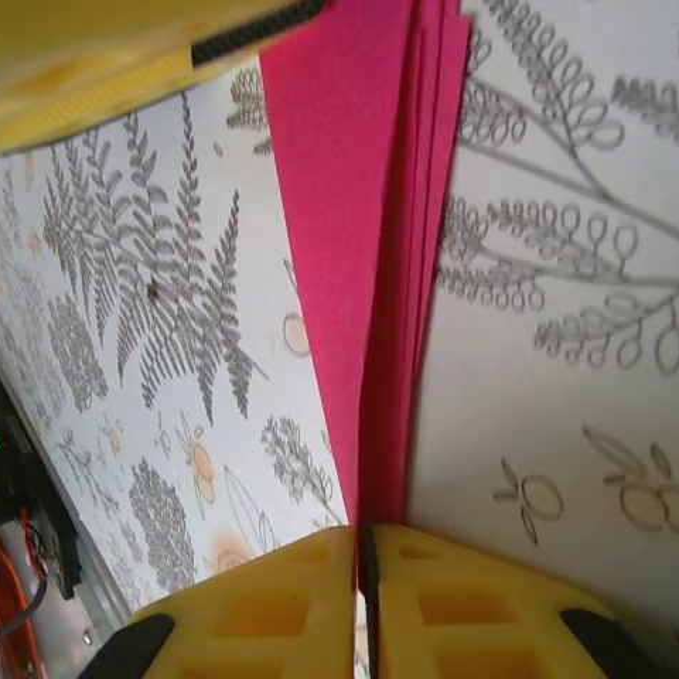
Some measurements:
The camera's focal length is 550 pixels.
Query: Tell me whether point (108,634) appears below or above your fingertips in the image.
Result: below
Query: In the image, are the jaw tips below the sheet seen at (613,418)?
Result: yes
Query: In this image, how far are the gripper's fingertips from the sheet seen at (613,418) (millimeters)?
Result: 50 millimeters
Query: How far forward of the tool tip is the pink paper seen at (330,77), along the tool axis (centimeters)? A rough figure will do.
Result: 2 centimeters
